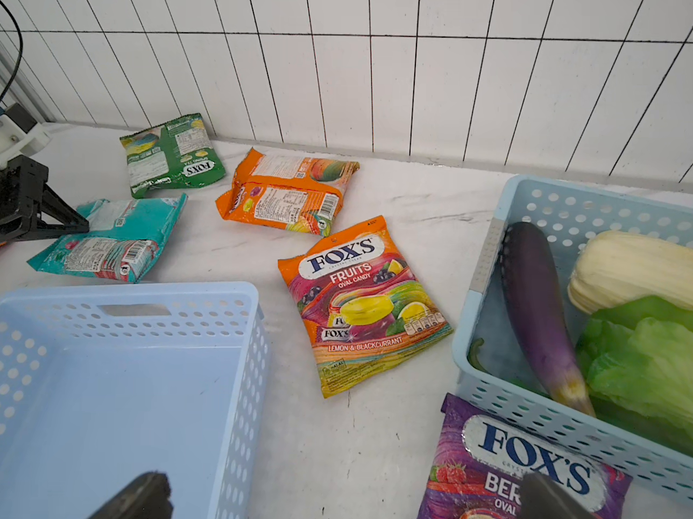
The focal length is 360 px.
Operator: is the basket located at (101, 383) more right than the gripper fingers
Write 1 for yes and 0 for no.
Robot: 0
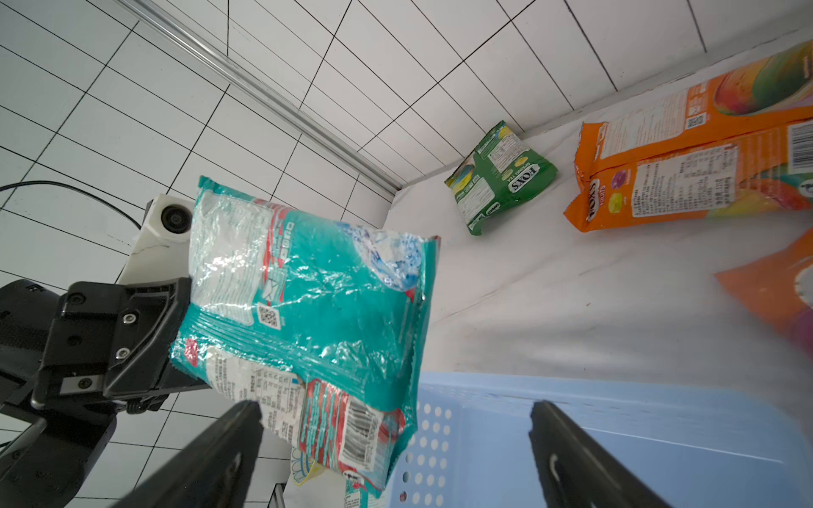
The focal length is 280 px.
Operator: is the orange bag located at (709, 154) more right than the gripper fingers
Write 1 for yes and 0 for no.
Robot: 1
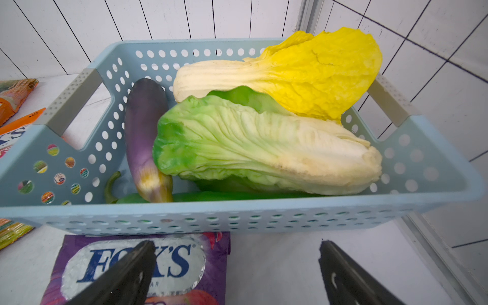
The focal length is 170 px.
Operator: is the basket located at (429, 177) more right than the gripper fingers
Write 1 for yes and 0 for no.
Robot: 1
